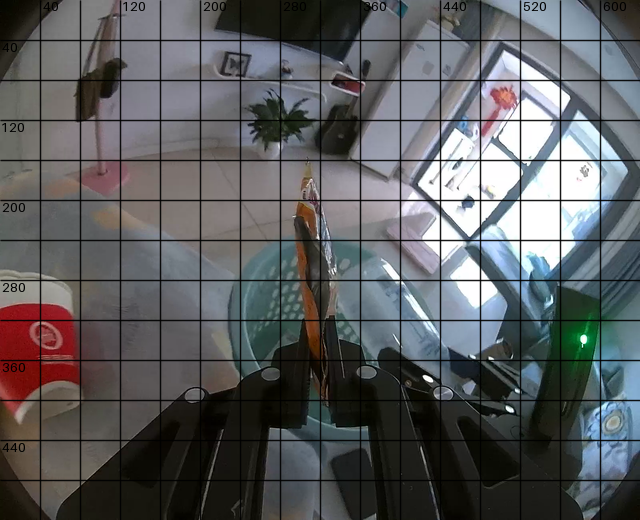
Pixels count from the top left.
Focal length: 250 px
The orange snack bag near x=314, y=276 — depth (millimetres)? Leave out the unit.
101
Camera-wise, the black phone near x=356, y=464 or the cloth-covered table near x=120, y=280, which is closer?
cloth-covered table
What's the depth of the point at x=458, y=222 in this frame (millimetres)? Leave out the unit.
2451
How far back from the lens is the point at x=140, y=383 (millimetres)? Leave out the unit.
85
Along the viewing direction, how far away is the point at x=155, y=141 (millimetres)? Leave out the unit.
1212
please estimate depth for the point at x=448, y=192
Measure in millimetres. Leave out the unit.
2904
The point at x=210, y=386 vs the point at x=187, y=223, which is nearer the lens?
point at x=210, y=386
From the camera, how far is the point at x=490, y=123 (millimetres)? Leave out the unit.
2367
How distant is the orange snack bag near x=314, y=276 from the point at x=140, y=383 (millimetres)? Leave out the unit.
102
